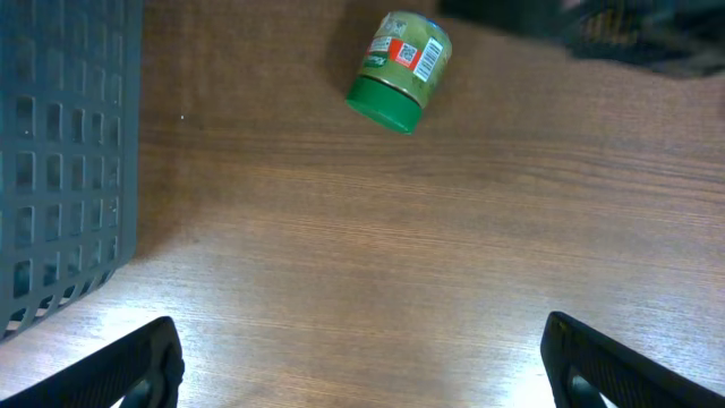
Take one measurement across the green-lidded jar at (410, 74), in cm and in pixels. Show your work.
Physical size ≈ 6.6 cm
Edge pixels: (366, 52), (436, 87)
Size in pixels = √((436 − 366)² + (87 − 52)²) = 78 px
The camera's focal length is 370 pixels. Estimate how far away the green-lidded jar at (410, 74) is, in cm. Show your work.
Distance = focal length × physical size / size in pixels = 370 × 6.6 / 78 = 31.3 cm
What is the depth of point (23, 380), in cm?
41.3
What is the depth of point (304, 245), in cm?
38.0
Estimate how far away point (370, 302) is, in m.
0.379
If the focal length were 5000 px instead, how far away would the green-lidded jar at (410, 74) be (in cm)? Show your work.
Distance = focal length × physical size / size in pixels = 5000 × 6.6 / 78 = 423.1 cm
